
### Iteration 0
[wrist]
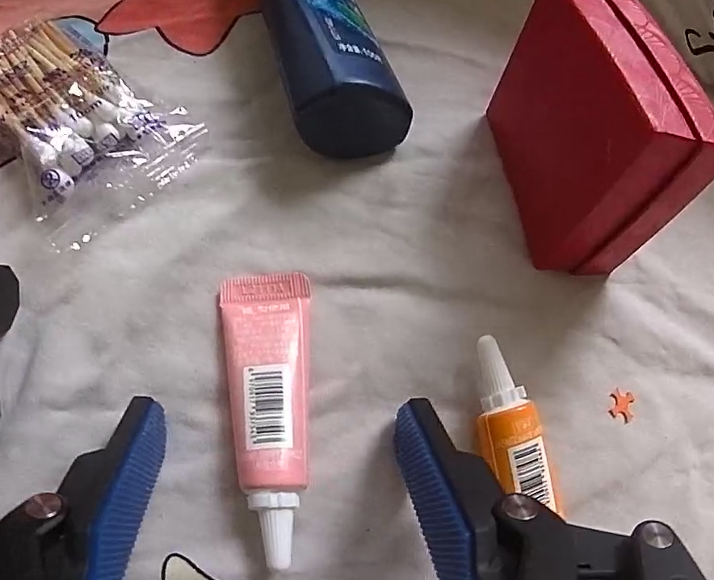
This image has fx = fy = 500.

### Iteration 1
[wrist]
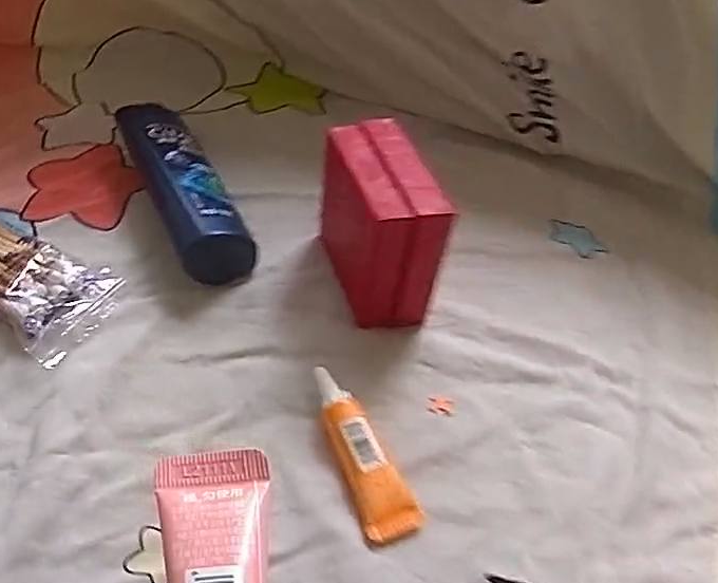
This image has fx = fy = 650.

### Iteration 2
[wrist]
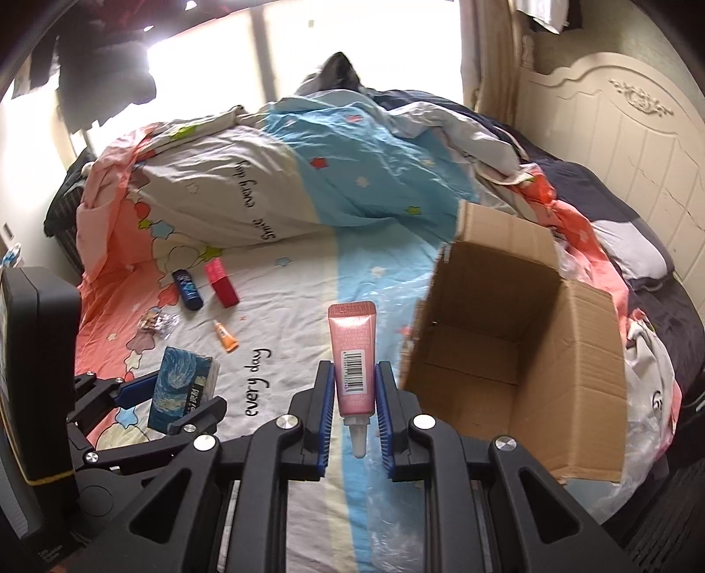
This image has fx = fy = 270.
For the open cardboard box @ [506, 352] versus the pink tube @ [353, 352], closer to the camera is the pink tube.
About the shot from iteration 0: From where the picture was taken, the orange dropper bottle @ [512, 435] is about 5 in away.
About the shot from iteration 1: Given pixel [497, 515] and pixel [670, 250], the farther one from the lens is pixel [670, 250].
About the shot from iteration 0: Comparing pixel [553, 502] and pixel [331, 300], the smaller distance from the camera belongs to pixel [553, 502].
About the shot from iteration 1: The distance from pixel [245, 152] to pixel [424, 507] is 9 in.
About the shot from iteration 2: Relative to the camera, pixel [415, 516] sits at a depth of 9 in.
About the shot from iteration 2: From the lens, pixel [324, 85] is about 21 in away.
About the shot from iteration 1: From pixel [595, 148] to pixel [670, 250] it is 3 in.
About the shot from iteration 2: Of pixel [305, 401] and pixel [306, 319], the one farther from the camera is pixel [306, 319].
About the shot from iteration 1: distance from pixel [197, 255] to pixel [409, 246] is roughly 4 in
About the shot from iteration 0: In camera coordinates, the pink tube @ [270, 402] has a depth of 5 in.
